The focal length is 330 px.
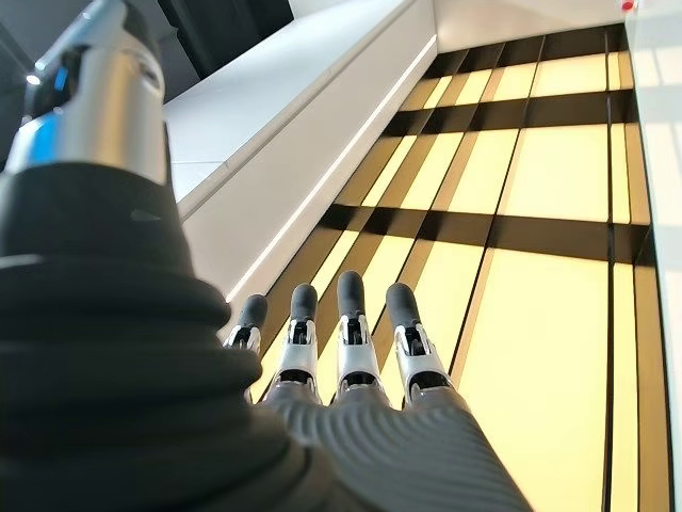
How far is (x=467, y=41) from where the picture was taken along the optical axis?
5.409 feet

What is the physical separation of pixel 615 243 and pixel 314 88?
2.701ft

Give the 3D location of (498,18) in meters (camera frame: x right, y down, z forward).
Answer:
(0.815, -0.965, 1.532)

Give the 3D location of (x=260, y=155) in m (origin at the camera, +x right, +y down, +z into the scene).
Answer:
(-0.142, -0.202, 0.853)

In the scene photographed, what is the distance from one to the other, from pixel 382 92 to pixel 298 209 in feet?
2.115

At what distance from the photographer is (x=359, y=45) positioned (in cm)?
114.2

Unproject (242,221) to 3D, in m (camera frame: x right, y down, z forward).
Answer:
(-0.183, -0.033, 0.829)

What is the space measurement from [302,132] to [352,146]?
273 mm

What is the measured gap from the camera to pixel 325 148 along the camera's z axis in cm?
105.8

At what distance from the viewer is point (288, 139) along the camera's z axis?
3.021 feet

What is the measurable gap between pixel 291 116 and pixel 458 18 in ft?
3.961

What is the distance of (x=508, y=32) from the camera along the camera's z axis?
5.095ft

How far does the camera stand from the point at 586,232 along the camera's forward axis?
75.1cm

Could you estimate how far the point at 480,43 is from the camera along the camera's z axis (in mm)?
1633

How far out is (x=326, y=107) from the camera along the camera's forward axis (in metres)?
1.042

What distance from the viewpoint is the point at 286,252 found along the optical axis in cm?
96.2
